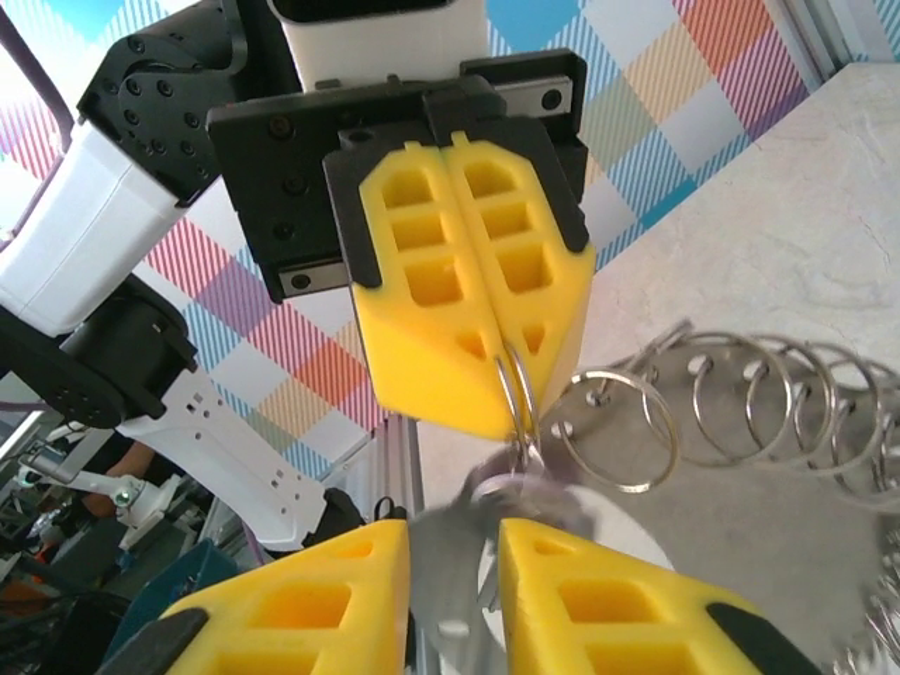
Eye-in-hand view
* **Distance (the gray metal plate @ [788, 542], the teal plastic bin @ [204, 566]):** 791 mm
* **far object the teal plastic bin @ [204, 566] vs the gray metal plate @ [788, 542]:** the teal plastic bin
